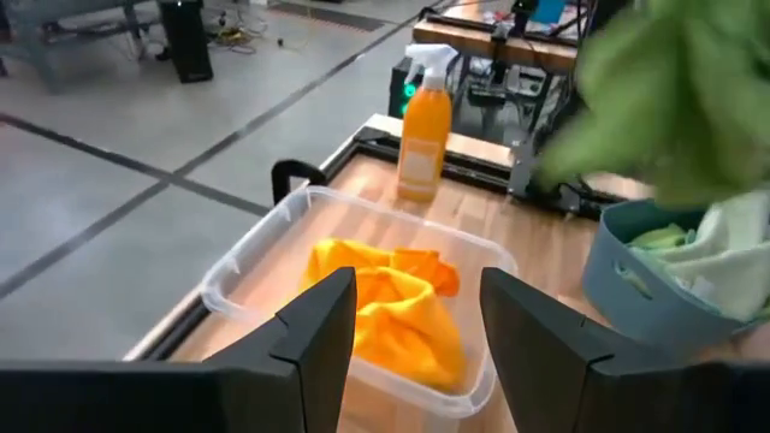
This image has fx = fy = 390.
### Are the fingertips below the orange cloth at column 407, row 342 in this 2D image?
no

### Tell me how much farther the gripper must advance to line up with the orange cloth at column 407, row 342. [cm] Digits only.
19.9

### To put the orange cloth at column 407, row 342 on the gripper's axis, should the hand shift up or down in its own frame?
down

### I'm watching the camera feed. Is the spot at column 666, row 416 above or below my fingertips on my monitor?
below

